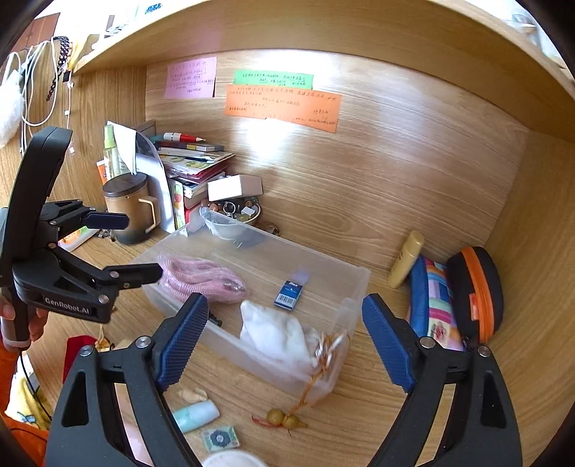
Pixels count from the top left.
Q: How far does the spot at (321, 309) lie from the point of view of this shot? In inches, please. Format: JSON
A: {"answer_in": 11.8}
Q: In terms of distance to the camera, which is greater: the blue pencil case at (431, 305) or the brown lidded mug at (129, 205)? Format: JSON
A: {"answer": "brown lidded mug"}
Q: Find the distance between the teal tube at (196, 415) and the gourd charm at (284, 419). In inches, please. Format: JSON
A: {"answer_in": 3.4}
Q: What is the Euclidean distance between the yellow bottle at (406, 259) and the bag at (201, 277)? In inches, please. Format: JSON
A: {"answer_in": 11.6}
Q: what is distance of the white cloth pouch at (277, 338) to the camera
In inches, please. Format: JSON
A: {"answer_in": 6.5}
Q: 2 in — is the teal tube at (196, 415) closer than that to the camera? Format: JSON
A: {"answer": false}
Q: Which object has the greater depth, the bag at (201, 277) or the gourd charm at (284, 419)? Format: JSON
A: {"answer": "bag"}
